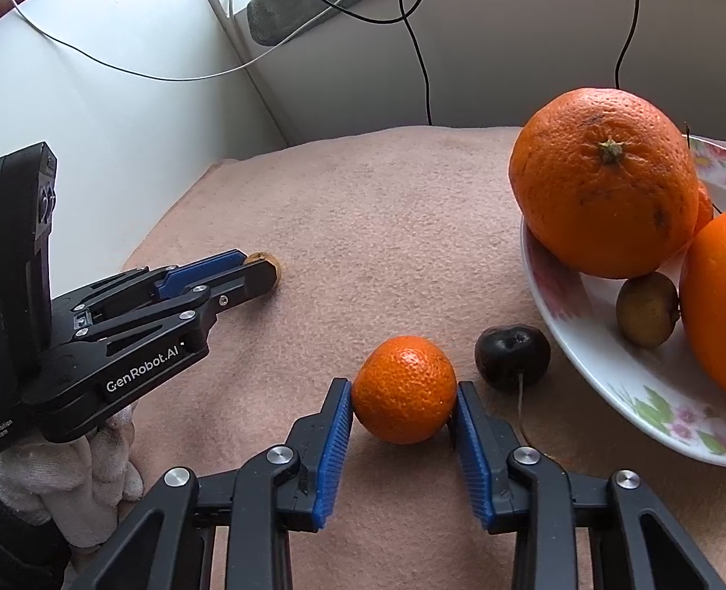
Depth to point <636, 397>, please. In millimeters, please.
74 mm
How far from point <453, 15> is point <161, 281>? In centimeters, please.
36.7 cm
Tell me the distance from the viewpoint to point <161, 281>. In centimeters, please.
17.6 cm
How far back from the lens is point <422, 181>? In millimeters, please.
220 mm
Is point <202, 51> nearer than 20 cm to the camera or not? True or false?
false
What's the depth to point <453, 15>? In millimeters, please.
270 mm
